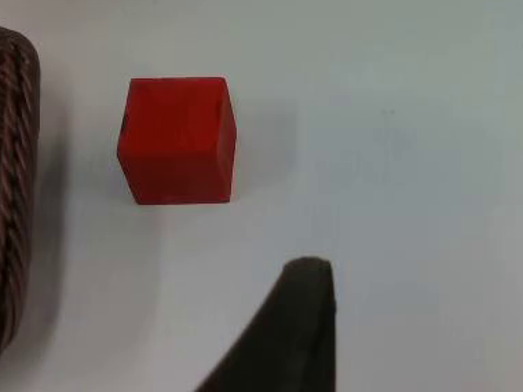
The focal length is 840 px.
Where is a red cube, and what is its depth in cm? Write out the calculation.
Pixel: (178, 139)
Endpoints: (176, 77), (176, 204)
Size in pixels = 204 − 77 = 127 px
True size ≈ 6.7 cm
Depth = focal length × true size ÷ size in pixels = 840 × 6.7 ÷ 127 = 44.3 cm
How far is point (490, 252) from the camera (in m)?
0.42
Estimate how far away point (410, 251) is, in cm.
42.2
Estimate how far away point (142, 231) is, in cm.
43.2
